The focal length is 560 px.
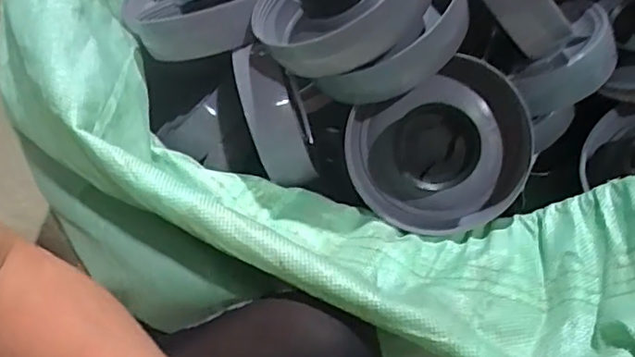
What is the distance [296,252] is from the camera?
386mm

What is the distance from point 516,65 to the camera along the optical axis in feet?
1.728

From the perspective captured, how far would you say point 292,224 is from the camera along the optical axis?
0.495 meters

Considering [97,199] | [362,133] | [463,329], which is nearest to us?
[463,329]

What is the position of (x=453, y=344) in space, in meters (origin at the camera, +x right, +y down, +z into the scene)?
(0.086, 0.105, 0.353)

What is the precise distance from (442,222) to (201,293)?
0.258 metres

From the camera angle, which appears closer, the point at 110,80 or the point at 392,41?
the point at 392,41

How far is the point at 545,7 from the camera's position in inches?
17.54

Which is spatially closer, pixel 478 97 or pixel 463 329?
pixel 463 329

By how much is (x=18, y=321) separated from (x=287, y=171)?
0.295 metres

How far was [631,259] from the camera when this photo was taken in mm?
394

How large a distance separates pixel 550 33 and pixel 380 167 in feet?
0.615

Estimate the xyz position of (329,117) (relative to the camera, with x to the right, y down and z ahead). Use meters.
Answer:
(0.015, -0.072, 0.659)

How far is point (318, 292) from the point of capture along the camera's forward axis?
37.6cm

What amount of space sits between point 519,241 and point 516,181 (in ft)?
0.177

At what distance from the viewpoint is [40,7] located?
20.78 inches

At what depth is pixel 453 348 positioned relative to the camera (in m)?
0.353

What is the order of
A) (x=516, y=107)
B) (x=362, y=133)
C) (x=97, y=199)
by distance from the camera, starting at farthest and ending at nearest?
(x=97, y=199)
(x=362, y=133)
(x=516, y=107)

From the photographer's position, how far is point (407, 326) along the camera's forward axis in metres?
0.358

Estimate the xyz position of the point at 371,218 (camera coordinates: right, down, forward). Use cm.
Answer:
(4.9, 3.7, 50.8)

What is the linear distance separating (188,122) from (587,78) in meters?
0.417

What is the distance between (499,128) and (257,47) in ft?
0.761

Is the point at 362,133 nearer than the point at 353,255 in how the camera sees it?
No
